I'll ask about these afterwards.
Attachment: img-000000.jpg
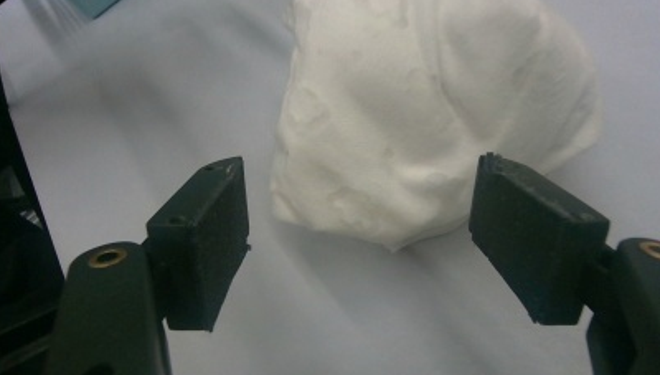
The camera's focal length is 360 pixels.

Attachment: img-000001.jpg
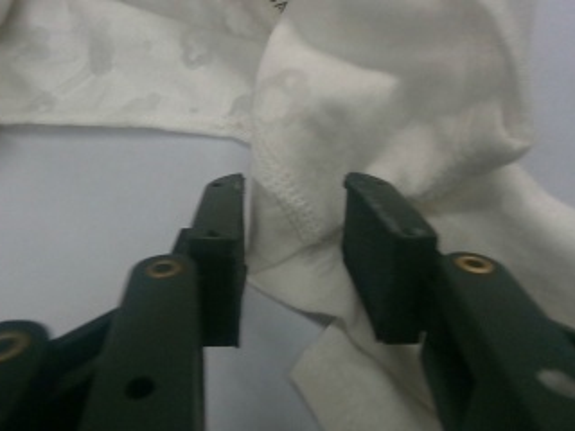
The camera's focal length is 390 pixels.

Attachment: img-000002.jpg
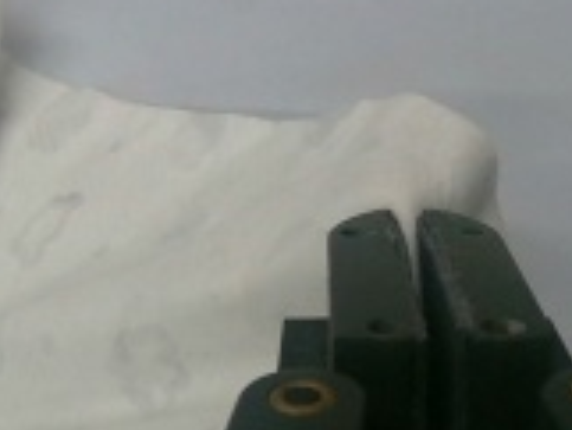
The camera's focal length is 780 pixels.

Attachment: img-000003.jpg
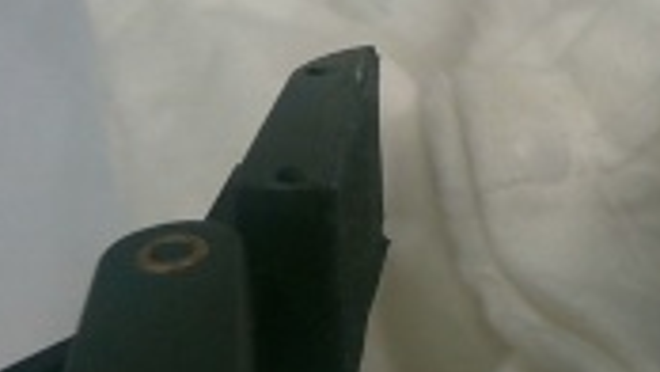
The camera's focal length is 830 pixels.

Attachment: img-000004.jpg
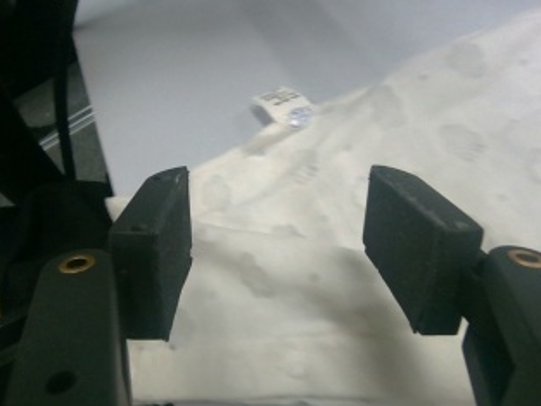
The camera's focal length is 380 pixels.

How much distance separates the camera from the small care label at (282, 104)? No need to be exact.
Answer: 19 cm
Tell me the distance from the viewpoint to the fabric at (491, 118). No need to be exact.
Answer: 16 cm
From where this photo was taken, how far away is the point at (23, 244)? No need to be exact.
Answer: 24 cm
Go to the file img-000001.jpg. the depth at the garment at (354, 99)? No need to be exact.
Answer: 9 cm
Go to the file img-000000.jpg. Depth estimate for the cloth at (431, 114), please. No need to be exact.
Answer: 12 cm
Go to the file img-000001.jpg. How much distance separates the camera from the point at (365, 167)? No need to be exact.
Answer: 10 cm
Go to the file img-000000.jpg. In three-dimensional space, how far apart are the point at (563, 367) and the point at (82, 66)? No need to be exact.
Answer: 38 cm
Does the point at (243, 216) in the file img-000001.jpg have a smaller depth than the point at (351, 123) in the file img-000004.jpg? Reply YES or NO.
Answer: YES
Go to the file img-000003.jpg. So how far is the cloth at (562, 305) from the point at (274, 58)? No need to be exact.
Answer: 6 cm
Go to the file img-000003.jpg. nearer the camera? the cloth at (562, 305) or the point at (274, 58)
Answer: The cloth at (562, 305)
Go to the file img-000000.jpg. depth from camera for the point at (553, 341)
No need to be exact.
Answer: 13 cm
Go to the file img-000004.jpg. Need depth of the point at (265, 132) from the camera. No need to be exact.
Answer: 19 cm
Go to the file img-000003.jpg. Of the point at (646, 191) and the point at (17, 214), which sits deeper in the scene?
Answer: The point at (17, 214)
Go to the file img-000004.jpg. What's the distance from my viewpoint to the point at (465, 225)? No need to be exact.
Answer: 8 cm
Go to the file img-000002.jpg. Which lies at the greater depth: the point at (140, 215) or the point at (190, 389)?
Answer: The point at (140, 215)
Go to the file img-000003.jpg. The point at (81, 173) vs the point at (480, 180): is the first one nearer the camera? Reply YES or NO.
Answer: NO
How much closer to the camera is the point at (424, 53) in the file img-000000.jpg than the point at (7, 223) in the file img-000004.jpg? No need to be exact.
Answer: 15 cm
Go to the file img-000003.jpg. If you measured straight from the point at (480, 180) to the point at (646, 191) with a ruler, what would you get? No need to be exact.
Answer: 2 cm
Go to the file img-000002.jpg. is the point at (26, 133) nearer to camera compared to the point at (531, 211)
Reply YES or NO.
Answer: NO
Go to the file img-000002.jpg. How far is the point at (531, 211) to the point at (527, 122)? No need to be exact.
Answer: 2 cm
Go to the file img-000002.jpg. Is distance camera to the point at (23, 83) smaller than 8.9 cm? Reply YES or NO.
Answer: NO
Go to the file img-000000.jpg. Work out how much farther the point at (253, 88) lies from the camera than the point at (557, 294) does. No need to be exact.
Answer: 16 cm
